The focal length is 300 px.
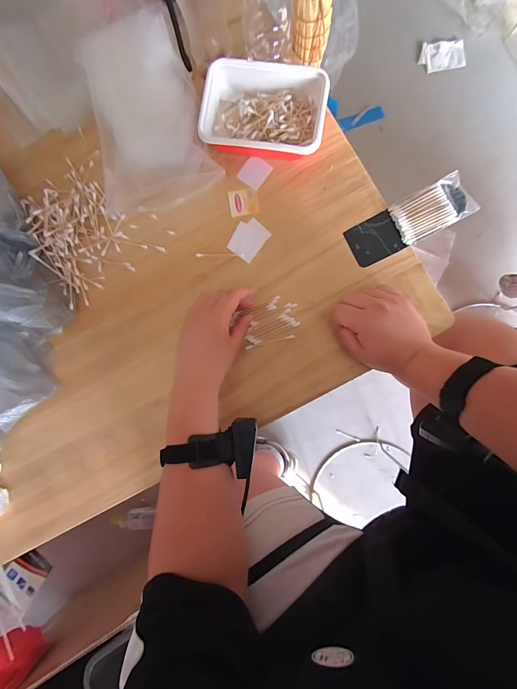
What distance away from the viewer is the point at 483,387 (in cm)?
29.1

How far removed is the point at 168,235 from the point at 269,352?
0.766 ft

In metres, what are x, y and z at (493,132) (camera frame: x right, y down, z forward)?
(0.650, -0.580, 0.871)

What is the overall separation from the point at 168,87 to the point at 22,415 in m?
0.518

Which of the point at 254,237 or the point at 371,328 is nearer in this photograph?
the point at 371,328

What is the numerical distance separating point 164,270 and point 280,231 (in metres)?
0.183

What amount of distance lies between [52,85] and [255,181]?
36.1 cm

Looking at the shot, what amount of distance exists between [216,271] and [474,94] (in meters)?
1.007

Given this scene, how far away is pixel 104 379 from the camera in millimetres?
463

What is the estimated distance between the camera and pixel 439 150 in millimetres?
906

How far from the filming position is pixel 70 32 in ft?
1.593

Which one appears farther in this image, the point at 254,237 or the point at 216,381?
the point at 254,237

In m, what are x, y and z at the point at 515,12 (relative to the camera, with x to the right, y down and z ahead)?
(0.712, -0.912, 0.893)

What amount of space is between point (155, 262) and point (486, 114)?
103.6 centimetres

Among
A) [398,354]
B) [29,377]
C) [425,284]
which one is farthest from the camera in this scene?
[29,377]

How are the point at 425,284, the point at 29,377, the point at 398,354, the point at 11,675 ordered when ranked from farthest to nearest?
the point at 11,675 → the point at 29,377 → the point at 425,284 → the point at 398,354

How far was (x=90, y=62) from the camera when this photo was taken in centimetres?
43.5

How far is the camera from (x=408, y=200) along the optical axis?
16.78 inches

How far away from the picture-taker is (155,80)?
442 millimetres

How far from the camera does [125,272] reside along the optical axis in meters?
0.474

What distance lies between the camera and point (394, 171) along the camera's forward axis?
3.043ft

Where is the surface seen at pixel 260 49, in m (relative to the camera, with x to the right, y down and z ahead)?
(0.002, -0.415, 0.457)
